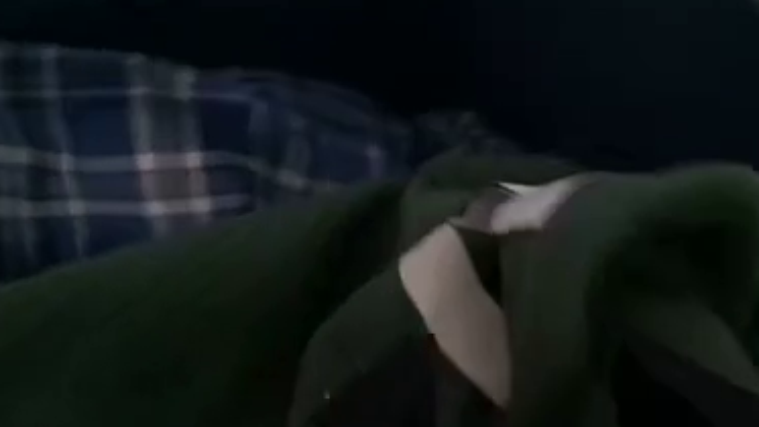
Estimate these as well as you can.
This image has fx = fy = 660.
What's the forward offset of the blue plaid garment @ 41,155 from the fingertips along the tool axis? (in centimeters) 12.2
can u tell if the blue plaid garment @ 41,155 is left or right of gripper left
